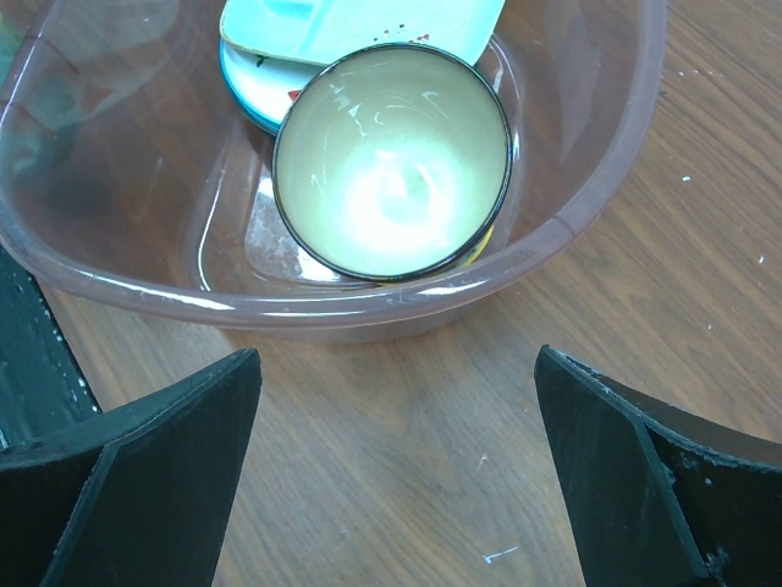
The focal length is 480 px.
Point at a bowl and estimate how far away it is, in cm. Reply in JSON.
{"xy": [392, 159], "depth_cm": 30.3}
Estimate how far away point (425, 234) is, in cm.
29.0
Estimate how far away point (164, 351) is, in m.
0.360
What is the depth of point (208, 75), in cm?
44.0
